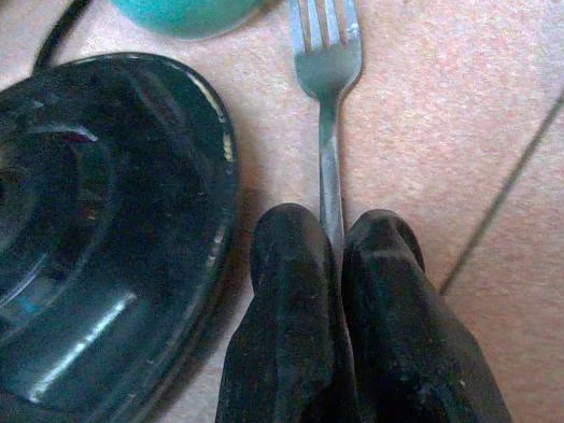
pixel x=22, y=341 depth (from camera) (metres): 0.114
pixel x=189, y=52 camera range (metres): 0.178
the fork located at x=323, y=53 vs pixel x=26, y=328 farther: fork located at x=323, y=53
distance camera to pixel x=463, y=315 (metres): 0.092
